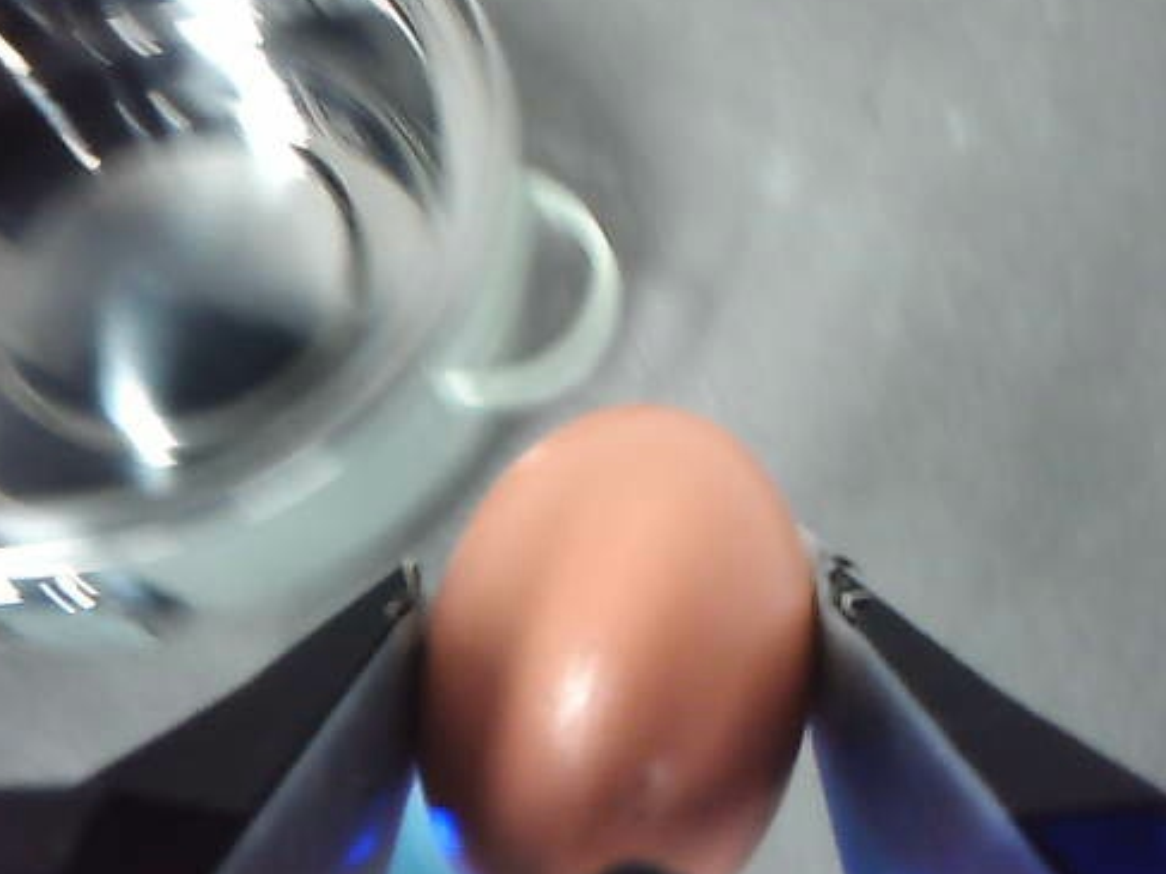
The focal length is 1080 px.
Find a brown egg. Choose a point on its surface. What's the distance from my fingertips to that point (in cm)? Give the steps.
Where the fingertips would meet: pixel (617, 590), depth ≈ 13.4 cm
Brown egg: pixel (616, 683), depth ≈ 9.8 cm
Forward = object depth − fingertip depth = 9.8 − 13.4 = -3.6 cm
Right of the fingertips ≈ 0.0 cm
Down from the fingertips ≈ 0.1 cm
Distance = √(forward² + right² + down²) = √((-3.6)² + 0.0² + 0.1²) = 3.6 cm
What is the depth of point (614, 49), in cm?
47.7
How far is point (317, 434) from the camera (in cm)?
27.8
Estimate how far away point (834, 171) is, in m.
0.47
